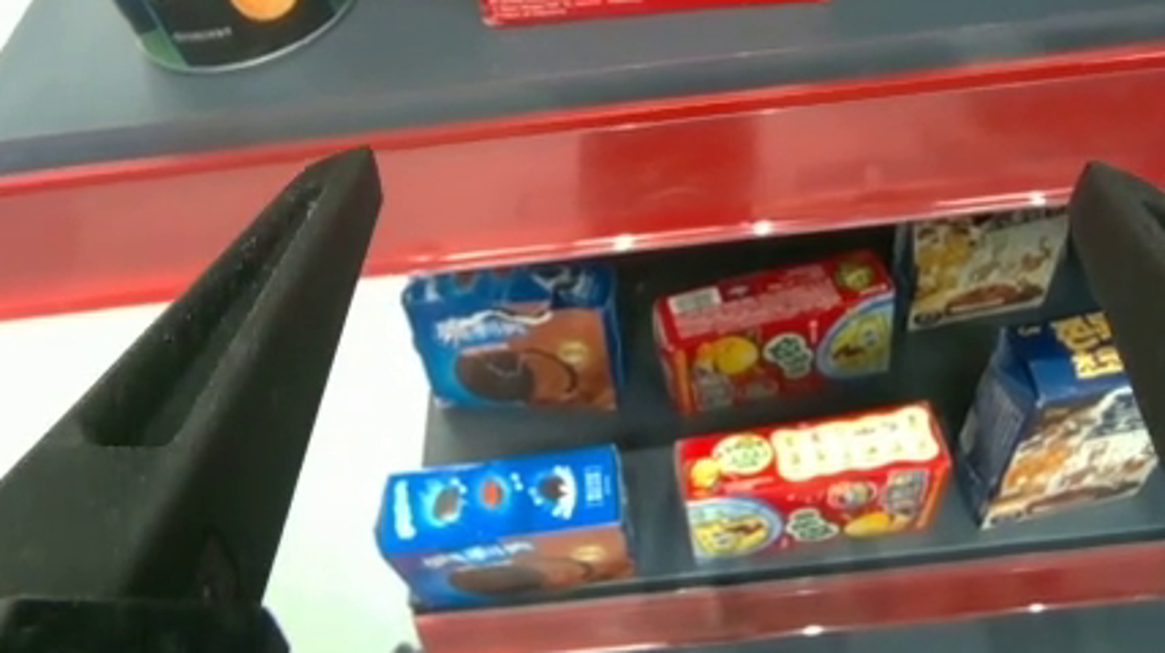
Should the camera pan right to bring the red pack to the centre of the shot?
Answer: Yes.
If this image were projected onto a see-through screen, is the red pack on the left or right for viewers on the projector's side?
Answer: Right.
